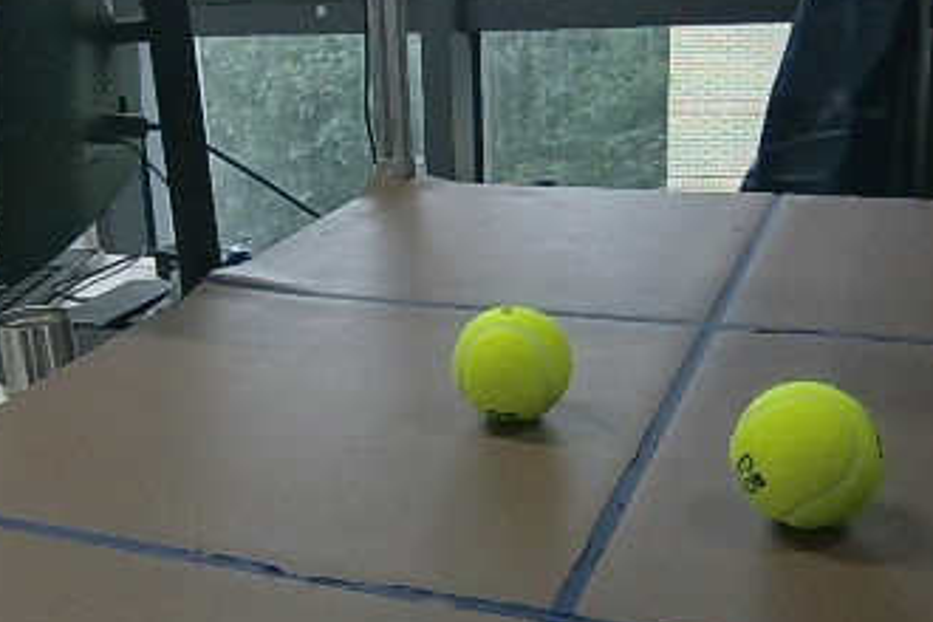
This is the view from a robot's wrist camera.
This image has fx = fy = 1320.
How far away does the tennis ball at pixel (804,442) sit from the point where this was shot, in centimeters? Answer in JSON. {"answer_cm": 59.5}
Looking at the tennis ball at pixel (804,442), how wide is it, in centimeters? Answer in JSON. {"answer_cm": 6.5}
